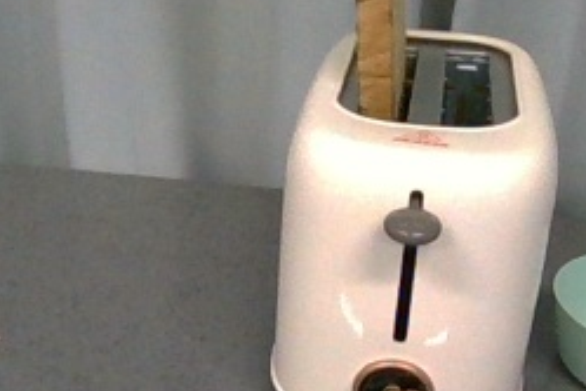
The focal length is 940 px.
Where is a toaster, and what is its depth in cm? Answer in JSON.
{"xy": [417, 215], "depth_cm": 39.1}
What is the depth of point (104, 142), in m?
0.780
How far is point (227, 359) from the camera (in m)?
0.556
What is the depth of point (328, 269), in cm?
43.4
